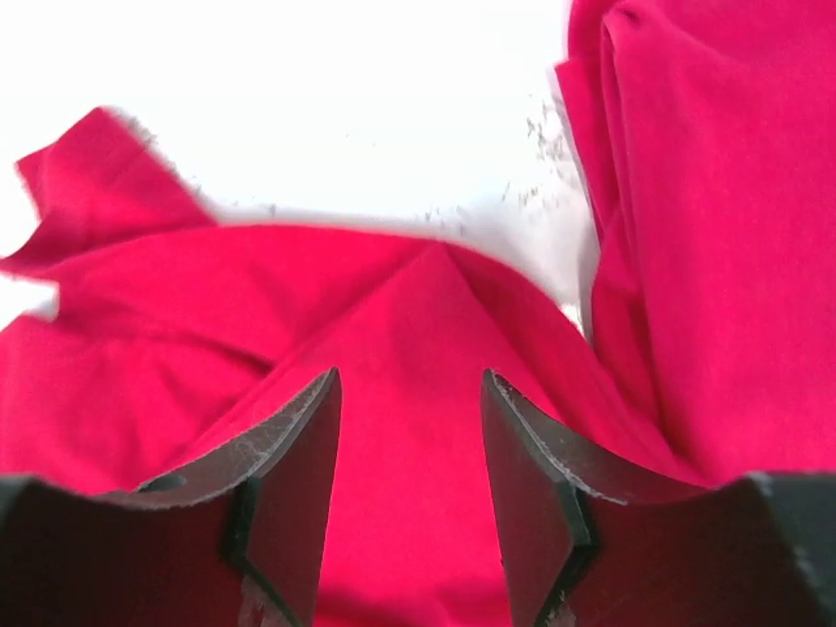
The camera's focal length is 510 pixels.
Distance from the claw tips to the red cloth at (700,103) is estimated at 11.0 centimeters.
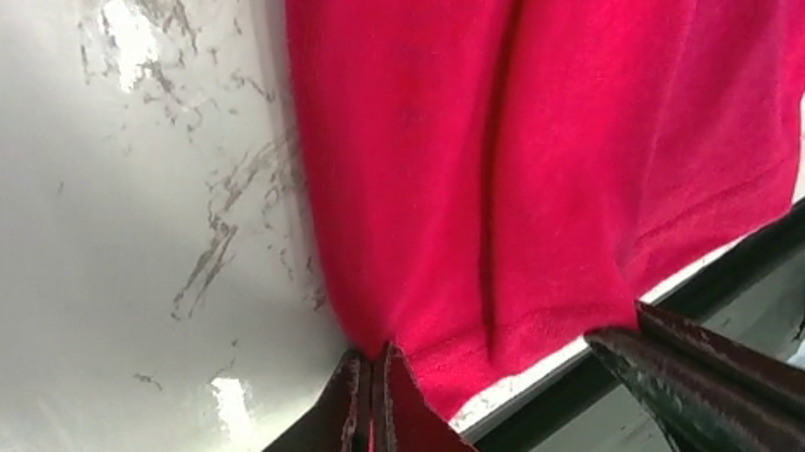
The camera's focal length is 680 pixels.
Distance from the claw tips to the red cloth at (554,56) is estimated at 7.3 centimeters.
